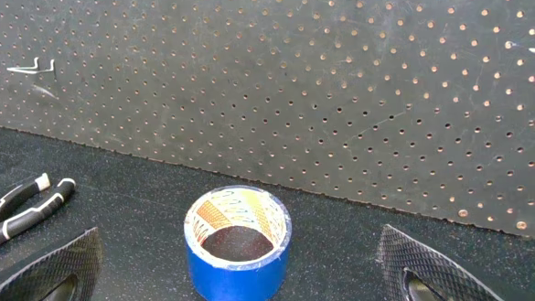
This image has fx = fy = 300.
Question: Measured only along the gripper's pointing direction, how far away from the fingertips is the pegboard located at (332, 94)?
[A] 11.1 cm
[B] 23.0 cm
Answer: B

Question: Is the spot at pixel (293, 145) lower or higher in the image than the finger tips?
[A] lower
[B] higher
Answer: B

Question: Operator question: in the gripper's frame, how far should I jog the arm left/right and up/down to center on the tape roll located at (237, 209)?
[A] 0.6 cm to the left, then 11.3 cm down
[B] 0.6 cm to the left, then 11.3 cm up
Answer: A

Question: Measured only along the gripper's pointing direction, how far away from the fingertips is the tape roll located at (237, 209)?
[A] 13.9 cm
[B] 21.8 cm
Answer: A

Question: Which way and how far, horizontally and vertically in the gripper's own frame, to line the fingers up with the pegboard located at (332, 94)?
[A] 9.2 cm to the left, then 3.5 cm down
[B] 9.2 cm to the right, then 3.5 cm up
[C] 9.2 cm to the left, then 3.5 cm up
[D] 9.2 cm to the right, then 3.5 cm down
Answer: D

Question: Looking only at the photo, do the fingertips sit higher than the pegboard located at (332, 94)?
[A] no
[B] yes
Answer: A

